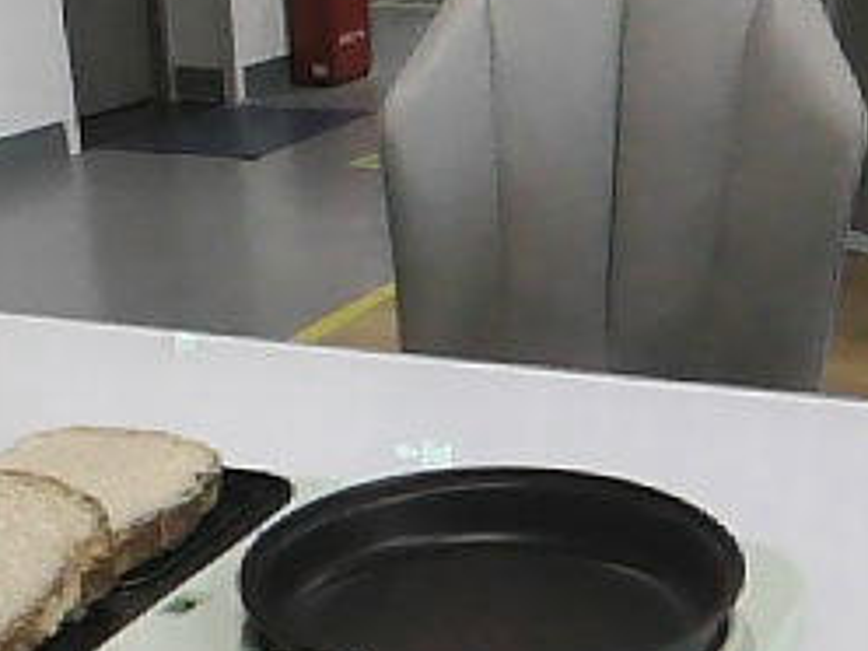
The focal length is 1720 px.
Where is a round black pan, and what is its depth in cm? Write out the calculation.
Pixel: (516, 596)
Opposite edges: (243, 596), (736, 596)
Size in the image = 736 - 243 = 493 px
Real size: about 15.6 cm
Distance = focal length * real size / size in the image = 1720 * 15.6 / 493 = 54.4 cm
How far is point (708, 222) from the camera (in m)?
1.803
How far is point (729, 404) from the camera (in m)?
0.927
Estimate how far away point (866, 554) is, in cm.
74.5
